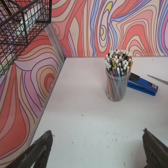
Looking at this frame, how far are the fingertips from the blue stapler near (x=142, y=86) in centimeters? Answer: 36.4 cm.
